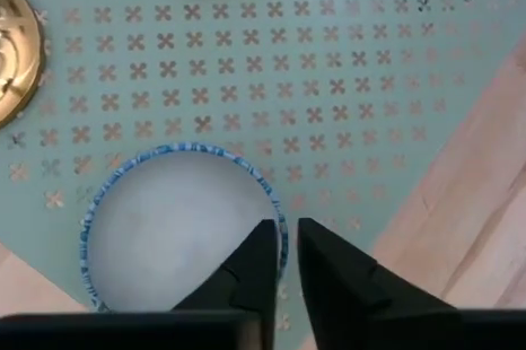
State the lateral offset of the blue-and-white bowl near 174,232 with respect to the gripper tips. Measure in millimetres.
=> 38 millimetres to the left
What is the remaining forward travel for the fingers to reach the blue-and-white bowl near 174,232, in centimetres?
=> Approximately 2.1 centimetres
